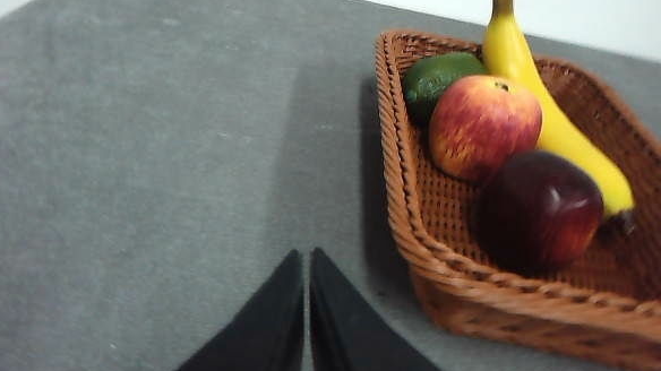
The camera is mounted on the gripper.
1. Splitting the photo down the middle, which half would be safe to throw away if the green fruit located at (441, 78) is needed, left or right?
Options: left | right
left
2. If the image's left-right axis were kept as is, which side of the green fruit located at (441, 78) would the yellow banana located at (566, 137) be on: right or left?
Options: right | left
right
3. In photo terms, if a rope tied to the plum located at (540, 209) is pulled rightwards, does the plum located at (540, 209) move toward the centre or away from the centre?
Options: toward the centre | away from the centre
away from the centre
